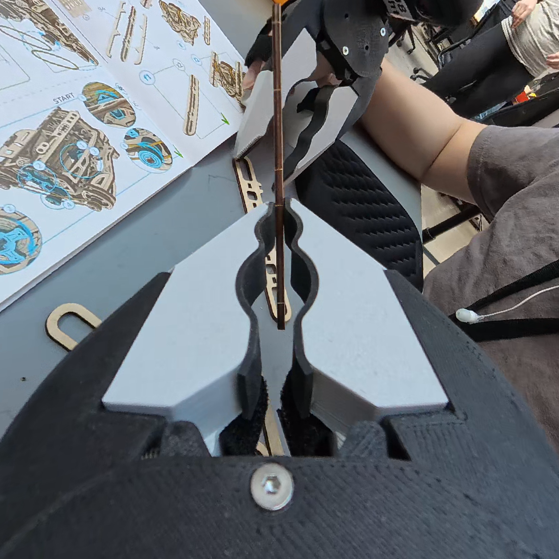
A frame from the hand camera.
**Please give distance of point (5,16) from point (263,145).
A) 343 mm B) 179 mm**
B

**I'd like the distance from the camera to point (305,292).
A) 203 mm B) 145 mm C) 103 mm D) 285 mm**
C

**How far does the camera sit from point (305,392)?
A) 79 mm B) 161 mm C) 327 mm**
A

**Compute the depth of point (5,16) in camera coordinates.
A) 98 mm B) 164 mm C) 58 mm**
B

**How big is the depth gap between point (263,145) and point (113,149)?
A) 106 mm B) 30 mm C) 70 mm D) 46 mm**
A

